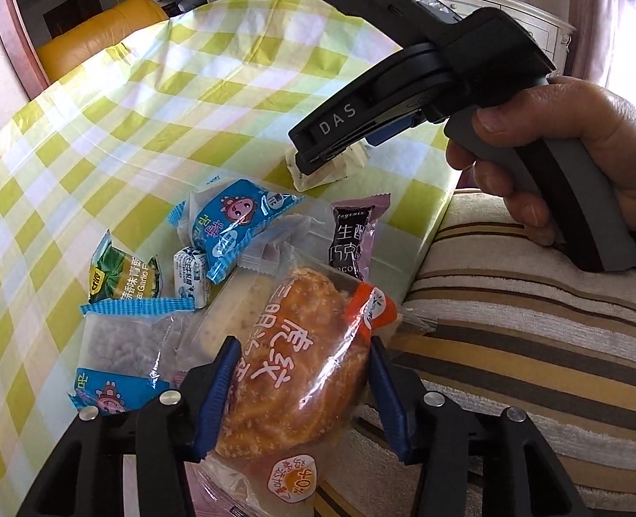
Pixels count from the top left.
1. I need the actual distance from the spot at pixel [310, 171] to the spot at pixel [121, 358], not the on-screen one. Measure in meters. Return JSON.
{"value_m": 0.170}
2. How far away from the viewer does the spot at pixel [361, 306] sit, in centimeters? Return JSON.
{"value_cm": 11.2}
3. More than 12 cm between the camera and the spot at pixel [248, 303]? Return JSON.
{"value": true}
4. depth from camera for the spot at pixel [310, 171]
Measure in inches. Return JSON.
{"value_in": 7.8}
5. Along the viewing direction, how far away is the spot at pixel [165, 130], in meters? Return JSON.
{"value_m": 0.330}
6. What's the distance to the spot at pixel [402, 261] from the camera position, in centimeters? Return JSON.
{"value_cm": 17.9}
